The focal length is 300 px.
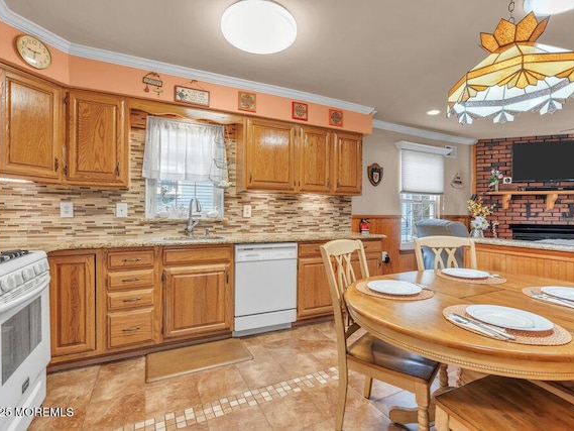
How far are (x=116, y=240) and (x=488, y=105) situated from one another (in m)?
2.81

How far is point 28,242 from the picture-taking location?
7.93 ft

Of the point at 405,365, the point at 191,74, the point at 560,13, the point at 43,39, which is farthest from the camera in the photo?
the point at 191,74

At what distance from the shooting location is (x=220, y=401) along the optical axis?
6.10ft

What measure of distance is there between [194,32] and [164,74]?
0.66 metres

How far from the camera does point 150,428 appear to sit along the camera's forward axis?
1.64 metres

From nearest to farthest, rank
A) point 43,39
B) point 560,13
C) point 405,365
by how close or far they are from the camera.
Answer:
point 405,365
point 560,13
point 43,39

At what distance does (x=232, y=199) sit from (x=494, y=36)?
252 cm

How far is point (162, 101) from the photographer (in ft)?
8.88

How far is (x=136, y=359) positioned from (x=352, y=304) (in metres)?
1.95

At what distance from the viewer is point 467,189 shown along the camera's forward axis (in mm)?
5255

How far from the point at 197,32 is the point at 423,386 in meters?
2.52

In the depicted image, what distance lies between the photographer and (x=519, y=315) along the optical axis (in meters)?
1.09

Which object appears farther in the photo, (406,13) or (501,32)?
(406,13)

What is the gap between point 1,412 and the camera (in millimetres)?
1339

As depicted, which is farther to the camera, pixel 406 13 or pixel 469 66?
pixel 469 66

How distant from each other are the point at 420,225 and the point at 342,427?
2.95 meters

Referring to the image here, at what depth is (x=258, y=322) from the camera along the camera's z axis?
9.14ft

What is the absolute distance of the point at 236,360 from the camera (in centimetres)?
234

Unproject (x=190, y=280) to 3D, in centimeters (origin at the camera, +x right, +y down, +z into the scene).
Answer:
(-80, 54, 255)

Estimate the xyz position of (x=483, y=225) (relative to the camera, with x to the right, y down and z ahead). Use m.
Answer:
(2.41, 0.12, 3.63)

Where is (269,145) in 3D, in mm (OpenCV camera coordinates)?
(-170, -713, 3113)
